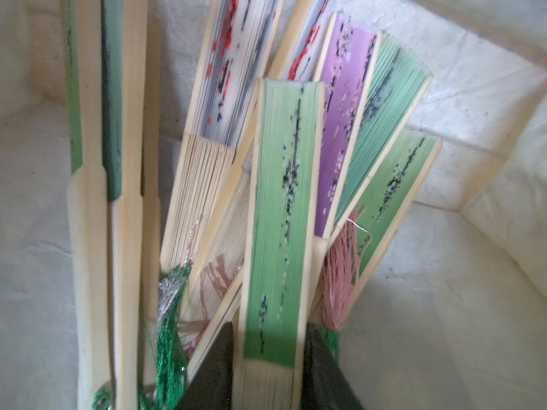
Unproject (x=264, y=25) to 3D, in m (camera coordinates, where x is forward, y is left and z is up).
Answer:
(0.117, 0.005, 0.085)

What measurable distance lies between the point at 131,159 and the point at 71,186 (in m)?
0.028

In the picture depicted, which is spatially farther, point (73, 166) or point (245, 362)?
point (73, 166)

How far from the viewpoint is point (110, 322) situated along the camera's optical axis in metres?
0.104

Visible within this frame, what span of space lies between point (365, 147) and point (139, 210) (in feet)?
0.384

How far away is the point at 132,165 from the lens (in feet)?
0.381

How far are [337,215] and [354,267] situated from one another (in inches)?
1.16

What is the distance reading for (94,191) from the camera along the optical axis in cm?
10.8

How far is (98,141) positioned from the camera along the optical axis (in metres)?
0.110

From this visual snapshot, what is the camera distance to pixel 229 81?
0.120m

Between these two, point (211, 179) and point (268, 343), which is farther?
point (211, 179)

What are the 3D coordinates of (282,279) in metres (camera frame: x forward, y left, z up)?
(0.076, -0.003, -0.023)

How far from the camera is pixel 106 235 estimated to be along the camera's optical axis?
10.9 centimetres

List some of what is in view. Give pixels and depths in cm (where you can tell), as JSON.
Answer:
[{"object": "purple fan", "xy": [345, 124], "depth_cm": 10.6}, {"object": "green fan", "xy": [283, 220]}, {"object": "green tassel", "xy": [170, 320]}, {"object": "pink tassel", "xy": [340, 277]}, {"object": "white fan", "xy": [225, 81], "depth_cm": 12.0}]

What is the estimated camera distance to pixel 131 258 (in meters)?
0.110

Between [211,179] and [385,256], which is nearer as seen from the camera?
[211,179]

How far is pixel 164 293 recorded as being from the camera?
11.8 centimetres

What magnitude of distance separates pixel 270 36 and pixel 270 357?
0.133 meters
